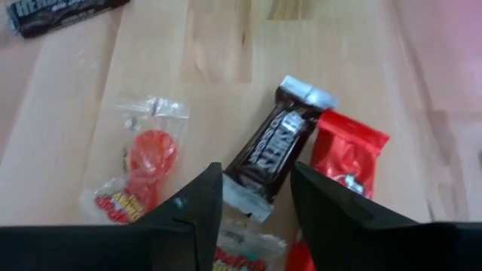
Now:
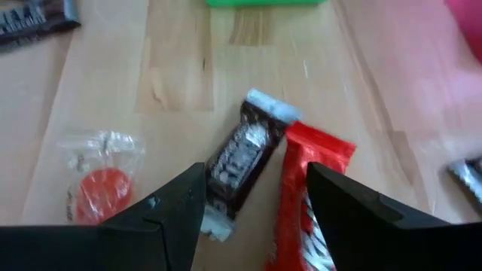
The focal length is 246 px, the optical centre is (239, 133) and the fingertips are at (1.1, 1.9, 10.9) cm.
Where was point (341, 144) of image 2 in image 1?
[374, 134]
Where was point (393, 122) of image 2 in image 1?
[434, 103]
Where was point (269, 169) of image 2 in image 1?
[304, 155]
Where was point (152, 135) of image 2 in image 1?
[195, 104]
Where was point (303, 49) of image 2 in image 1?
[342, 24]
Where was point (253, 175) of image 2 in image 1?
[290, 160]
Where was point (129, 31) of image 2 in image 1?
[172, 6]
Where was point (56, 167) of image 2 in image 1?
[114, 126]
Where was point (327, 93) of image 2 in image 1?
[365, 73]
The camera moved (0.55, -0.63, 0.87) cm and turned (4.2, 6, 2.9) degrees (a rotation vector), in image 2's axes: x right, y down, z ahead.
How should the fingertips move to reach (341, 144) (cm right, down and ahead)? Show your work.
Same point in image 1: (374, 134)
Lens distortion: small
Without the rotation = (374, 134) rotated by (-4.2, -6, -2.9) degrees = (343, 146)
Disparity in x = 343 - 341 = 2 px, too small to triangulate
Depth ≈ 11.3 cm
Right of the camera = (x - centre x) * depth / focal length = (341 - 239) * 11.3 / 246 = 4.7 cm
Down from the camera = (y - centre y) * depth / focal length = (144 - 133) * 11.3 / 246 = 0.5 cm
Offset = (right, down, depth) - fingertips = (4.7, 0.5, 11.3) - (1.1, 1.9, 10.9) = (3.6, -1.4, 0.4) cm
Would closing now pinch that exact spot? maybe
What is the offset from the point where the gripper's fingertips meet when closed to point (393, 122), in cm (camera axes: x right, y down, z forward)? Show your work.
Same point in image 1: (434, 103)
Lens distortion: small
Without the rotation = (434, 103) rotated by (-4.2, -6, -2.9) degrees = (393, 114)
Disparity in y = 114 - 122 = -8 px, too small to triangulate
Depth ≈ 14.4 cm
Right of the camera = (x - centre x) * depth / focal length = (393 - 239) * 14.4 / 246 = 9.0 cm
Down from the camera = (y - centre y) * depth / focal length = (122 - 133) * 14.4 / 246 = -0.6 cm
Offset = (right, down, depth) - fingertips = (9.0, -0.6, 14.4) - (1.1, 1.9, 10.9) = (7.9, -2.5, 3.5) cm
Would closing now pinch that exact spot? no
